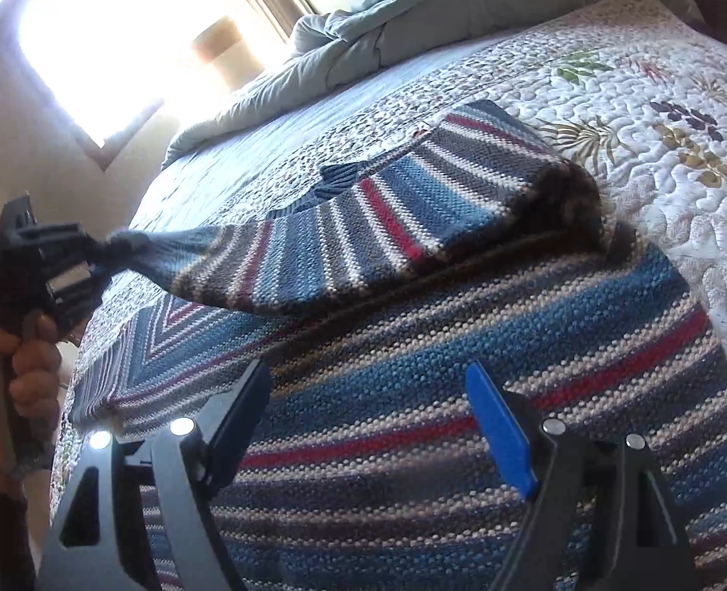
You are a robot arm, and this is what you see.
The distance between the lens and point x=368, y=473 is 5 inches.
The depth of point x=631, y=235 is 5 inches.
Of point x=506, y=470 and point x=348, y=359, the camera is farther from point x=348, y=359.
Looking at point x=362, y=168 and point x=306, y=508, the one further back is point x=362, y=168.
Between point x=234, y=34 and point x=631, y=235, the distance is 78 inches.
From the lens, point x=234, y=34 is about 46 inches away.
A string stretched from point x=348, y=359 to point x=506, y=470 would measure 5 inches.
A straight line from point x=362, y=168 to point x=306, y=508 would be 12 inches long.
